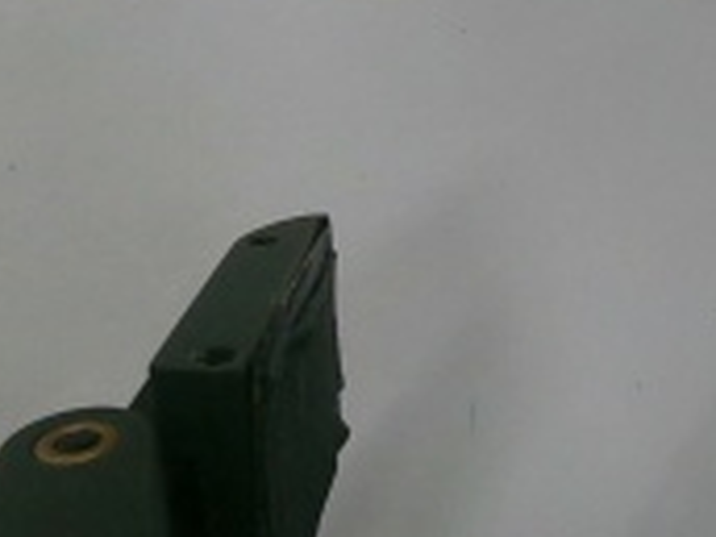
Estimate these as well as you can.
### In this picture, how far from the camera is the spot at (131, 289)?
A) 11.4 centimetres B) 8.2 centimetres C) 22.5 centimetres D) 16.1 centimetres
D

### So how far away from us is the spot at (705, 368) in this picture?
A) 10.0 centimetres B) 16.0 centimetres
B

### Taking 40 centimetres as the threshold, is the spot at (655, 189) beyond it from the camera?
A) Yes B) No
B

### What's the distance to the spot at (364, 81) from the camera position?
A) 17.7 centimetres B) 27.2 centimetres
A

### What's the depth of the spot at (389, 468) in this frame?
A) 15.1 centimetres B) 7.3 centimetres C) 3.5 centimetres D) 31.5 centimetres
A

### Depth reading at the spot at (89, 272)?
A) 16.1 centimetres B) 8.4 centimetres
A

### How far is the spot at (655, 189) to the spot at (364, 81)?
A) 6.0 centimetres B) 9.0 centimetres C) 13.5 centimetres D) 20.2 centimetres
A

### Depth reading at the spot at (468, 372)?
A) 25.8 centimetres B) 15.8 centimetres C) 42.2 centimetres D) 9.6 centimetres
B

